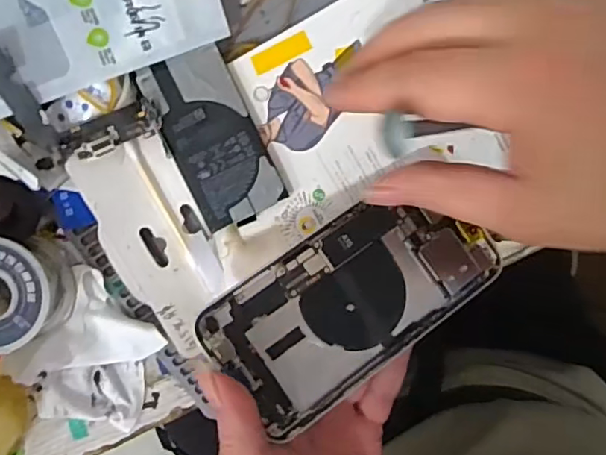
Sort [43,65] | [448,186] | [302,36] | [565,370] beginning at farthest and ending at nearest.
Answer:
[565,370] > [302,36] > [43,65] > [448,186]

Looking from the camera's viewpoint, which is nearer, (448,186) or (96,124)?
(448,186)

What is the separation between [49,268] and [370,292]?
0.529 ft

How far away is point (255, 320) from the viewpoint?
0.864 ft

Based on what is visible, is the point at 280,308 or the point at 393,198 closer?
the point at 393,198

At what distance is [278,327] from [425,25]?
14.6 cm

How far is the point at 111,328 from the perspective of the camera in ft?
0.950

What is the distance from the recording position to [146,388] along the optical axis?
0.302 m

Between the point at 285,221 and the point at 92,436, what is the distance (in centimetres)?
15.5

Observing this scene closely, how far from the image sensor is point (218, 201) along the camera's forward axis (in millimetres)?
282

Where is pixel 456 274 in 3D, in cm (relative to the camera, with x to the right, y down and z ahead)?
(7.7, 2.3, 28.1)

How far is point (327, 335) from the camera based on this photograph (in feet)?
0.881

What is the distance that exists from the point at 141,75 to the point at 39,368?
0.153m

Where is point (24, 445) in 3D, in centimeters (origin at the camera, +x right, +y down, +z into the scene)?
(-14.8, 11.6, 30.0)

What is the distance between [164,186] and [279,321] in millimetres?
91

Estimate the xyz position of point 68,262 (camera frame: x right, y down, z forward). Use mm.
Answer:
(-120, 18, 291)

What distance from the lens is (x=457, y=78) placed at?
0.599 feet

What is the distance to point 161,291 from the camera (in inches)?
11.14

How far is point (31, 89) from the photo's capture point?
0.836 feet

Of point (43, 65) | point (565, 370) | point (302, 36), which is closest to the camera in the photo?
point (43, 65)

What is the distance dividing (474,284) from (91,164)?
7.82 inches

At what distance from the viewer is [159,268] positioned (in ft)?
0.930

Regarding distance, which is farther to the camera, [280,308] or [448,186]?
[280,308]
